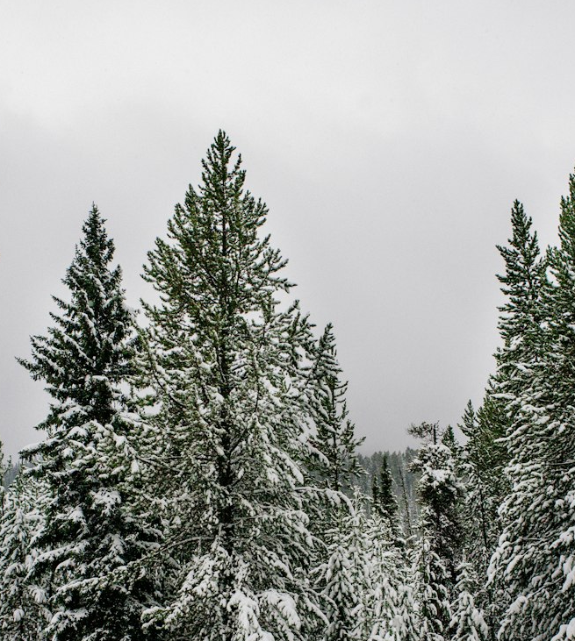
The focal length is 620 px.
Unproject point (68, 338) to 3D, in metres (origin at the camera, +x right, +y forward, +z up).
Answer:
(-5.65, 15.75, -0.45)

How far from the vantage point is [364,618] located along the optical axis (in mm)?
16792

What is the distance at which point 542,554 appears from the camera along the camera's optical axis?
1650 cm

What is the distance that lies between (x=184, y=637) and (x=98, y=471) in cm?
420

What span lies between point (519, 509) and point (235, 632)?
9327 mm

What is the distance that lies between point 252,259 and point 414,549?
615 inches

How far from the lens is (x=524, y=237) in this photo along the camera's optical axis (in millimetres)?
24302

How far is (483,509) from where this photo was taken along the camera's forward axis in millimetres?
29570

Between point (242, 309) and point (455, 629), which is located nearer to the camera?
point (242, 309)

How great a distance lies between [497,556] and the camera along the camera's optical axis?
1756 centimetres

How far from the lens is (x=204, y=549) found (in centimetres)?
1390

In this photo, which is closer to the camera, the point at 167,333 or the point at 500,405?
the point at 167,333

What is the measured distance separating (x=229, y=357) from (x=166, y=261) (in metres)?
2.79

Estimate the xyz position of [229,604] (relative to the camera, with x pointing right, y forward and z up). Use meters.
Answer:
(-1.12, 11.84, -5.44)

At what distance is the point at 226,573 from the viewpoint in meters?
12.6

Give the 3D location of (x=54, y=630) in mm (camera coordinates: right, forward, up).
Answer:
(-5500, 14511, -7331)

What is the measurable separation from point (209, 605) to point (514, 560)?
869 cm

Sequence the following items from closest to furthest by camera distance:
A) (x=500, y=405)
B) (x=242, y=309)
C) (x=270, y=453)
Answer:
(x=270, y=453) < (x=242, y=309) < (x=500, y=405)

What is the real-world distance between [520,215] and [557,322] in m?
9.06

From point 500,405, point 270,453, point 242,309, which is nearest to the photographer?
point 270,453

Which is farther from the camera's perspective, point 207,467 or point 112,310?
point 112,310

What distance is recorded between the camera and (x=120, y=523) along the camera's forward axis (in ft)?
50.0

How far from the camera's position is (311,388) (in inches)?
567
